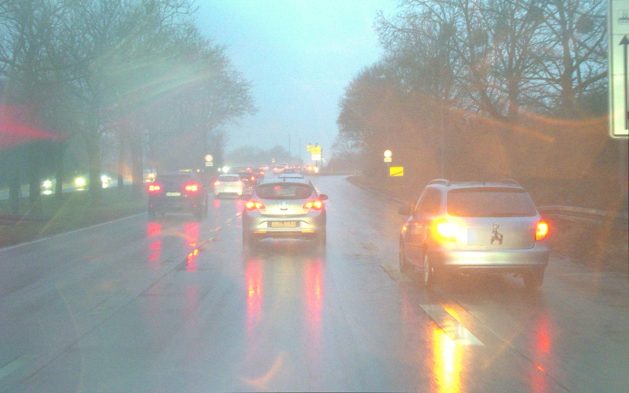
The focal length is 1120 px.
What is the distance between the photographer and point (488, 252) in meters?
14.3

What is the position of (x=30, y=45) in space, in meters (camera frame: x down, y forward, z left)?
(-2.77, 21.34, 5.36)

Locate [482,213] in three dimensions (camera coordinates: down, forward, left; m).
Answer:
(0.27, 14.37, -2.17)

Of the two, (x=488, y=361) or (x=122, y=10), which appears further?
(x=122, y=10)

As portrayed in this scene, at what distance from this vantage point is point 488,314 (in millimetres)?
14266

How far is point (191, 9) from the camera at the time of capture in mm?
21362

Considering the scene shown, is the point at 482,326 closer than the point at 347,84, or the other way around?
the point at 482,326

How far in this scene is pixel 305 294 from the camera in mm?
22175

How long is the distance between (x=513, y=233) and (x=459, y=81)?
7799mm

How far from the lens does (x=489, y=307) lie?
14.2 meters

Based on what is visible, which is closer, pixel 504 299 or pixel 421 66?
pixel 504 299

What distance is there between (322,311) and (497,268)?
7.97 metres

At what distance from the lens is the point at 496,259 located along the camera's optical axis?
46.6ft

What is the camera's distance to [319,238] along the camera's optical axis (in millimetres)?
22589

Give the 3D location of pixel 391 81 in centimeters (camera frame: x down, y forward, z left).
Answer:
(-213, 2161, -153)

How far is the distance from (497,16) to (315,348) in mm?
7192

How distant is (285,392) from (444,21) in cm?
769

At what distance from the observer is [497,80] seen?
21662 mm

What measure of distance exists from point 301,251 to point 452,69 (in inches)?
181

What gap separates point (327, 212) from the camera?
875 inches

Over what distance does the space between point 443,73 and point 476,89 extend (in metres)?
0.73
